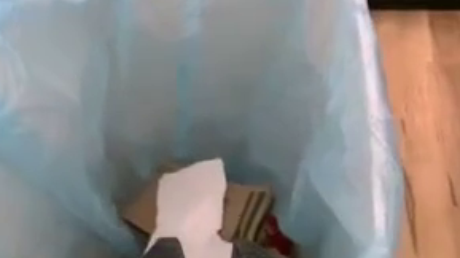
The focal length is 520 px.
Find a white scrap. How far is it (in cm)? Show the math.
Location: (196, 212)
Edge pixels: (154, 229), (219, 225)
Apparent size = √((219 - 154)² + (229 - 225)²) = 65 px
Actual size ≈ 4.7 cm
Depth = focal length × actual size / apparent size = 520 × 4.7 / 65 = 37.6 cm
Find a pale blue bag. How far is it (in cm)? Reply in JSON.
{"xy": [132, 45], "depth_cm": 30.7}
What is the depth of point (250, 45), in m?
0.30
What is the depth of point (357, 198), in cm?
17.3
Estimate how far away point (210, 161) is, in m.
0.37
